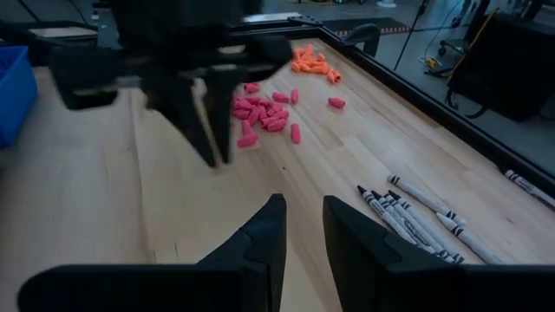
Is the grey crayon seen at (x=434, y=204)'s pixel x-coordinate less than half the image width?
no
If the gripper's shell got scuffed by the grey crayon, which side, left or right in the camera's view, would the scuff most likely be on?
right
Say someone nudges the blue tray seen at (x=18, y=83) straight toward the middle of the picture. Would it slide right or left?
right
